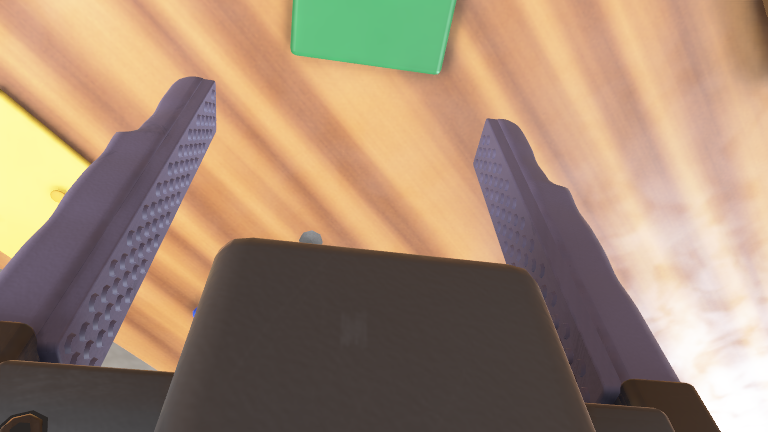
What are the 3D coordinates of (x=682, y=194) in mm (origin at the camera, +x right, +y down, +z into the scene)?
(172, -12, 311)

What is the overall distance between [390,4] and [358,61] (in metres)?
0.030

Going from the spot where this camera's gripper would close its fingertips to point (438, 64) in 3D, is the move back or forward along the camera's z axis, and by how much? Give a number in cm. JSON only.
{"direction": "forward", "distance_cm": 8.8}

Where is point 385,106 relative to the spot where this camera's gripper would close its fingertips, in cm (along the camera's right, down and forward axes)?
(1.1, -2.7, 10.8)

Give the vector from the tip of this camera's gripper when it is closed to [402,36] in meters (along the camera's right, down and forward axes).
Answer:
(0.018, -0.054, 0.080)

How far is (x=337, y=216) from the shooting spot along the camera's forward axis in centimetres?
31.3

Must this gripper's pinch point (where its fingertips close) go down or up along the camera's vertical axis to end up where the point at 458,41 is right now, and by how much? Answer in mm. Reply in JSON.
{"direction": "up", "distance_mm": 55}

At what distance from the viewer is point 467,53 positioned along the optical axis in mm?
259

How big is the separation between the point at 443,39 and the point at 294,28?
68 millimetres

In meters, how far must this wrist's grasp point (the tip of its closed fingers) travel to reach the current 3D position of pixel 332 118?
0.115

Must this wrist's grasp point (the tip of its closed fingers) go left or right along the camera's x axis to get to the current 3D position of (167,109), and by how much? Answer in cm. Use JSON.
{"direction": "left", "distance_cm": 4.5}

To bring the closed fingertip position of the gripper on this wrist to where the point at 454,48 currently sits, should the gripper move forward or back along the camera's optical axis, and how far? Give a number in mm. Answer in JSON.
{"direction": "forward", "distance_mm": 92}

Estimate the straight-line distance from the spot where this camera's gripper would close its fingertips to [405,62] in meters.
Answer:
0.099

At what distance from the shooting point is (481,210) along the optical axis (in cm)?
31.4

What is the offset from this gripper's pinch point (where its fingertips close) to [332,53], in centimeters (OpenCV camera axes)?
(-1.4, -4.7, 8.3)

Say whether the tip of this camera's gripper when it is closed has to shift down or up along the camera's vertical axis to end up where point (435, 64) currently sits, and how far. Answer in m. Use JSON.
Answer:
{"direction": "up", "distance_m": 0.043}

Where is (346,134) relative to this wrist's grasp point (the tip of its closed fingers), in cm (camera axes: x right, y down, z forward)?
(-1.0, -1.5, 11.7)

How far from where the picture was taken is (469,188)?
0.999ft

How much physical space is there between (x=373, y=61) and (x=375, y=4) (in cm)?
2.6

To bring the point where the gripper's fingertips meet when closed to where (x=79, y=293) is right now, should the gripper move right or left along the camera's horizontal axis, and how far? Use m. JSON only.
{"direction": "left", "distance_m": 0.037}
